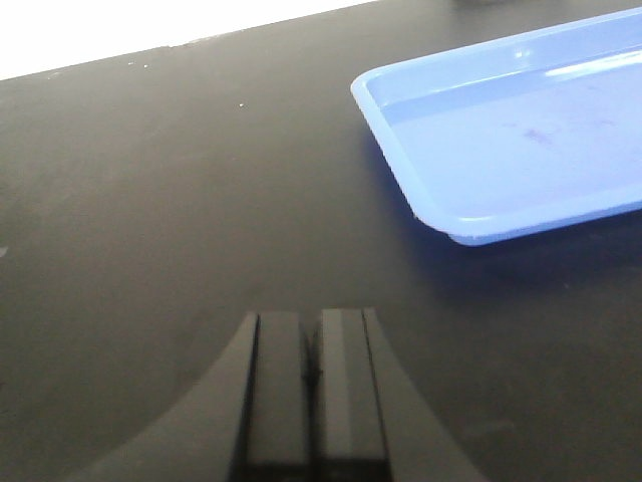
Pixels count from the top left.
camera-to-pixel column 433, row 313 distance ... 26.7 centimetres
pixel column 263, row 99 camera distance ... 53.8 centimetres
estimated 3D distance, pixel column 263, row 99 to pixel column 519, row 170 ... 29.0 centimetres
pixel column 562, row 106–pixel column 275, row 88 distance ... 29.2 centimetres
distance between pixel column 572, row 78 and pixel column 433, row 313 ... 29.5 centimetres
